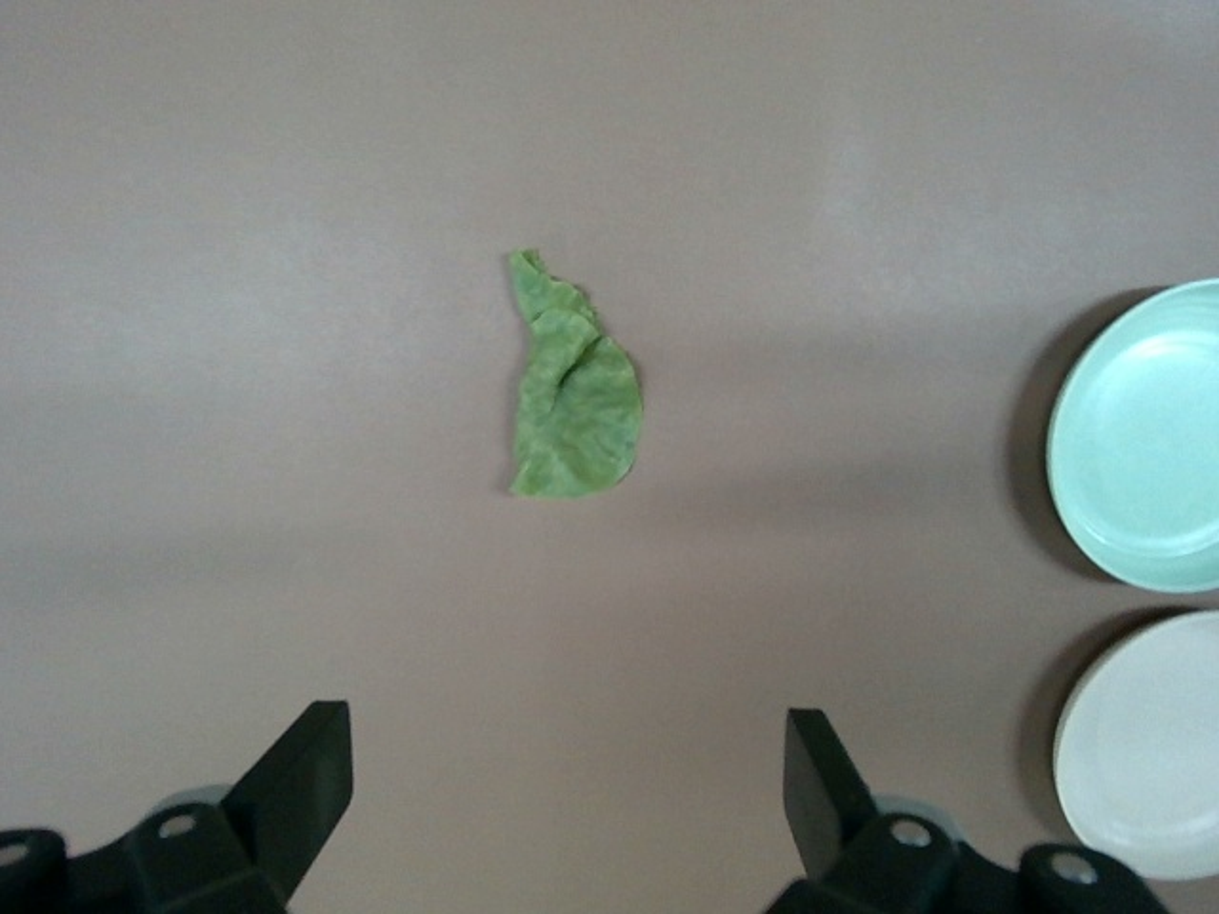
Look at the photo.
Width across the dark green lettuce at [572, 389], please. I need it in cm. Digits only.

6.8

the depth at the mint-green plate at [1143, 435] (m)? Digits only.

0.472

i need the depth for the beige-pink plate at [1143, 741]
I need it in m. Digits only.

0.514

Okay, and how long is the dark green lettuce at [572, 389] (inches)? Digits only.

4.9

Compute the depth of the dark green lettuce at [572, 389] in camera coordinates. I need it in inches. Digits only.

17.3

